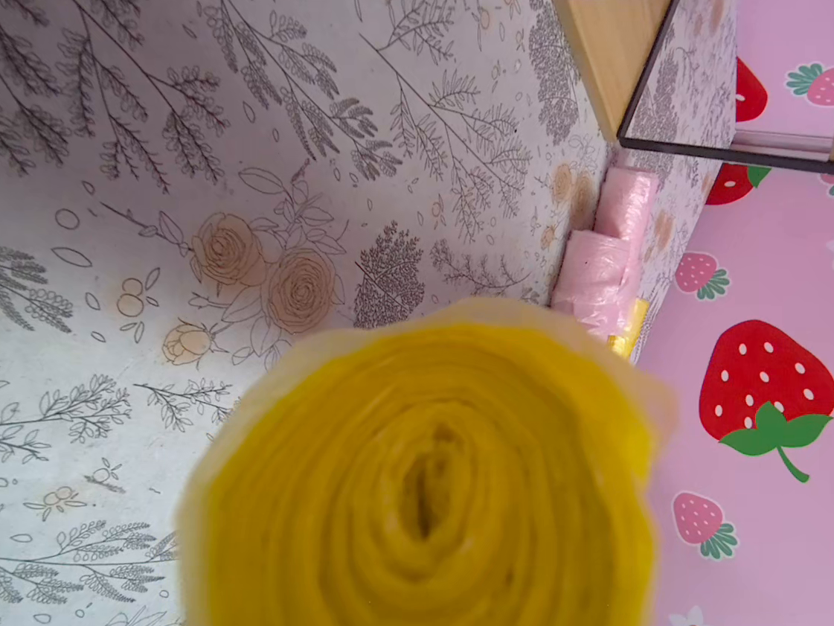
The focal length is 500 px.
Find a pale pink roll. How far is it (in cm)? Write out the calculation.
Location: (594, 259)
Opposite edges: (559, 274), (620, 290)
Apparent span = √((620 − 559)² + (290 − 274)²) = 63 px
Actual span ≈ 5.1 cm
Distance from the camera = focal length × actual span ÷ apparent span = 500 × 5.1 ÷ 63 = 40.5 cm
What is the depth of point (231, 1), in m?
0.173
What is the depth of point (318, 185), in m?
0.223
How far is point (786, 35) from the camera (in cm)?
59.4
